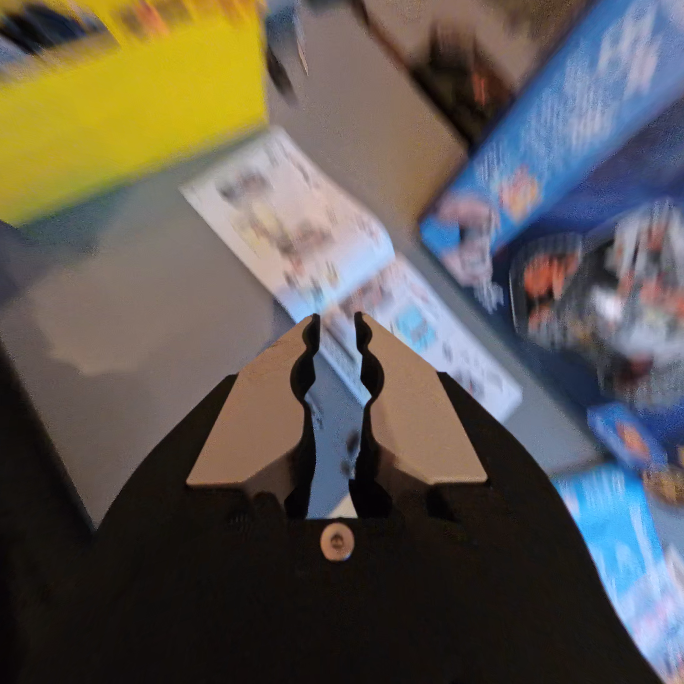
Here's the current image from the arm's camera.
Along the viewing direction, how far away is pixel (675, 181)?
160 mm.
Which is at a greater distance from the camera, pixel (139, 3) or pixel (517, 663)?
Pixel (139, 3).
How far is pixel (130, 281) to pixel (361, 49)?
381 mm.
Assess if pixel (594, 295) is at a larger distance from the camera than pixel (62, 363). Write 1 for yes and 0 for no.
0
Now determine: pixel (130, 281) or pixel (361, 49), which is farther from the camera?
Pixel (361, 49).
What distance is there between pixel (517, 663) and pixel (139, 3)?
558 mm.
